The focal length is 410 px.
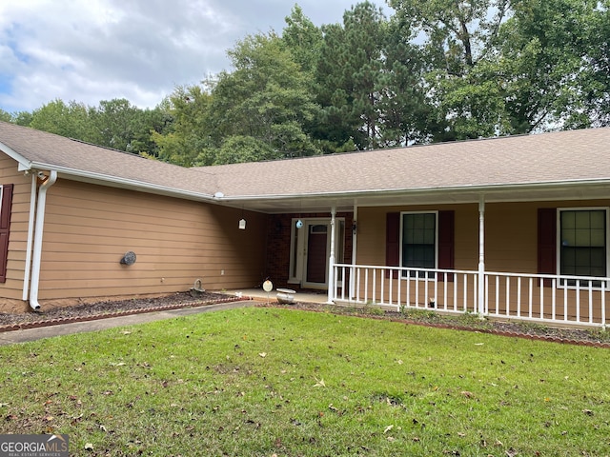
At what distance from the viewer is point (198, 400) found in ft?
10.7

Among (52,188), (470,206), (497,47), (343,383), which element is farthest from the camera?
(497,47)

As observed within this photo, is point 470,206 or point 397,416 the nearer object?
point 397,416

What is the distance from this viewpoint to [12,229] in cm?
695

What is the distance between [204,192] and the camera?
968 cm

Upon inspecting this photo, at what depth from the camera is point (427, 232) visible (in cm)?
877

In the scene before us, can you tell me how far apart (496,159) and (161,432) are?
784 cm

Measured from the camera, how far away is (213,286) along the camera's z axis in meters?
10.2

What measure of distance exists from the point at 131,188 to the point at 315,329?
192 inches

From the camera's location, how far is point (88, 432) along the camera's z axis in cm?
266

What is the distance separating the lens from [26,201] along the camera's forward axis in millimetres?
6844

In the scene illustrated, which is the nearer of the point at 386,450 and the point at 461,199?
the point at 386,450

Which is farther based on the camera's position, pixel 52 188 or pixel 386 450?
pixel 52 188

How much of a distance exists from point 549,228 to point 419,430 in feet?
20.0

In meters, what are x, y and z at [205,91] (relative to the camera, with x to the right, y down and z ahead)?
(-6.51, -8.94, 26.48)

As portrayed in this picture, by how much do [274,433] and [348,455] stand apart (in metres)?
0.54

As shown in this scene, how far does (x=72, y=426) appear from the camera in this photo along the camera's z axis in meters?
2.73

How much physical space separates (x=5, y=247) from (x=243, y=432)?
21.2ft

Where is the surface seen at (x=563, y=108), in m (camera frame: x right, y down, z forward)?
(11.59, -5.40, 18.16)

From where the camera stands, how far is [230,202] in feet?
33.7

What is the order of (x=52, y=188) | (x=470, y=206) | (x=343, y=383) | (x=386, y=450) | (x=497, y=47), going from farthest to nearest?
(x=497, y=47)
(x=470, y=206)
(x=52, y=188)
(x=343, y=383)
(x=386, y=450)

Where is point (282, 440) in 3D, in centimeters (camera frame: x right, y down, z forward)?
(-15, 140, 268)

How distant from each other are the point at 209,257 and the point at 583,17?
63.3ft
